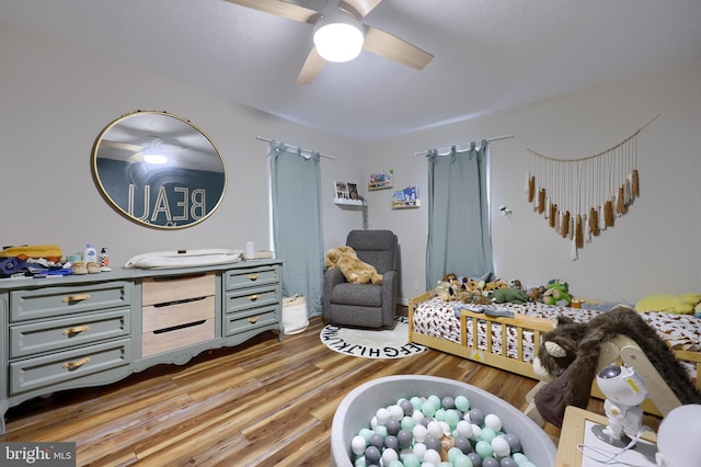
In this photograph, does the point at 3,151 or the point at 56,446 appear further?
the point at 3,151

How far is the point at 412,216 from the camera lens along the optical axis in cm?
386

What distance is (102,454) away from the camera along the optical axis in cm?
133

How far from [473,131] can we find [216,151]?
9.23 feet

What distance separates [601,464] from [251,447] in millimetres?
1370

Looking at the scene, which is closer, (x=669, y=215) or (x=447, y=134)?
(x=669, y=215)

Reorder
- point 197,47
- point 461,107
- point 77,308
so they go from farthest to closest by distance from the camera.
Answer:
point 461,107, point 197,47, point 77,308

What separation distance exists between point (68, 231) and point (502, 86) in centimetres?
363

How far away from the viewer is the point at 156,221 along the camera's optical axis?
7.80ft

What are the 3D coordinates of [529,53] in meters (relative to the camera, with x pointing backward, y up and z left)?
(-2.08, 1.31, -1.30)

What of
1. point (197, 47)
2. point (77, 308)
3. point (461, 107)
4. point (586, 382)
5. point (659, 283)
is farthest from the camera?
point (461, 107)

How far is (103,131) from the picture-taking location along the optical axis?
84.4 inches

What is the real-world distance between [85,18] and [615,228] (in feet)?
14.0

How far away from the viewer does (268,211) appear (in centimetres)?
319

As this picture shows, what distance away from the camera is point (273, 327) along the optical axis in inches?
105

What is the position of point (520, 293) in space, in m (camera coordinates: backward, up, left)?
(-2.72, -0.56, -1.61)

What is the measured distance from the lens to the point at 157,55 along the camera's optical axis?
2115 millimetres

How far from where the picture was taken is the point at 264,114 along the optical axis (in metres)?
3.15

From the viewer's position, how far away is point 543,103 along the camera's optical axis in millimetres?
2893

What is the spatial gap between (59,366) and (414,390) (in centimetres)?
199

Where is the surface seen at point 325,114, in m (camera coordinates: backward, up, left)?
(-3.21, 1.33, 0.28)

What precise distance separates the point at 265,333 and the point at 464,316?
1.93m

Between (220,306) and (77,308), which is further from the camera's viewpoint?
(220,306)
